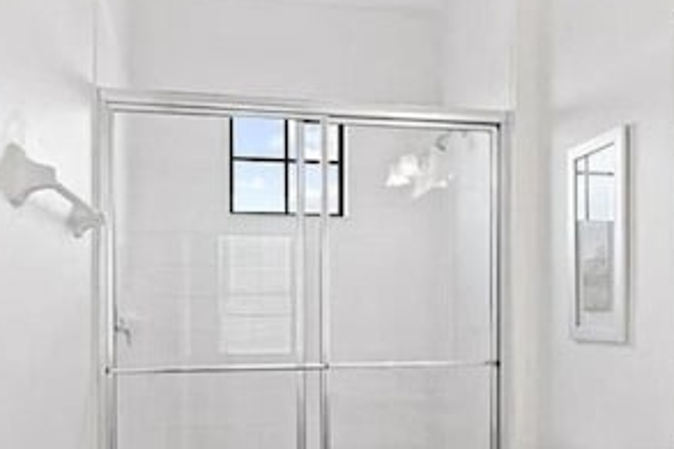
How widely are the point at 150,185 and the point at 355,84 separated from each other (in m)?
1.26

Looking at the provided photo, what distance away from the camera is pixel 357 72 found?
3.74 m

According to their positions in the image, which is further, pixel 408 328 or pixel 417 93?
pixel 417 93

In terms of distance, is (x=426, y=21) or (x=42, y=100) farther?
(x=426, y=21)

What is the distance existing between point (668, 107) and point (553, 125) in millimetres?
732

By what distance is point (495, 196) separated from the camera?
9.45 ft

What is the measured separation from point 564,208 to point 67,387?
5.40 feet

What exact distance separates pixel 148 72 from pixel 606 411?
8.02ft

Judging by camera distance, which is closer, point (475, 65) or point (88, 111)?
point (88, 111)

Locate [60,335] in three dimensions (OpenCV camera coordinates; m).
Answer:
(-0.73, 0.30, 2.06)

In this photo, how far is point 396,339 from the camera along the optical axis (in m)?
2.94

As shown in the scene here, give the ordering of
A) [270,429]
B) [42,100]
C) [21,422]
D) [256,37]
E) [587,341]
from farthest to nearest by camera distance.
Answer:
[256,37]
[270,429]
[587,341]
[42,100]
[21,422]

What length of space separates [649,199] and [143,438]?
6.13 ft

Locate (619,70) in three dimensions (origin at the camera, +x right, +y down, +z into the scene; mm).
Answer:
(806, -431, 2228)

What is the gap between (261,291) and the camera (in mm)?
2856

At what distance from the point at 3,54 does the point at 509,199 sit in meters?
1.76

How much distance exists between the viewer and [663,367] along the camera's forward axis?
6.41 ft

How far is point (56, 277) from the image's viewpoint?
202 cm

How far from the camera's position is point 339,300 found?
9.56 ft

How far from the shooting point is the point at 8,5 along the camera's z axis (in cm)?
163

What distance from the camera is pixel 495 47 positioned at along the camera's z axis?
3.00 m

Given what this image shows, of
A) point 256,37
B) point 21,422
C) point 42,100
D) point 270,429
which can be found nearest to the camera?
point 21,422

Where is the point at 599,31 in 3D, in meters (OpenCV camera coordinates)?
(0.79, -0.57, 2.36)
